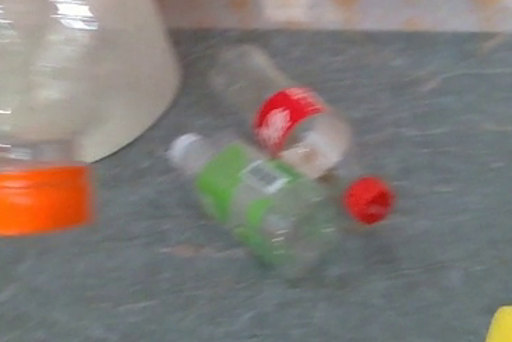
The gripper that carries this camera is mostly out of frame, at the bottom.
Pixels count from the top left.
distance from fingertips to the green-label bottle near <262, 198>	27.5 centimetres
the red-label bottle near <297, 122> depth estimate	40.7 centimetres
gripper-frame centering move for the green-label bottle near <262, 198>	Right: 3.4 centimetres, down: 13.0 centimetres
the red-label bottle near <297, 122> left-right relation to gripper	Right
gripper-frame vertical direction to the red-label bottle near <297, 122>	Down
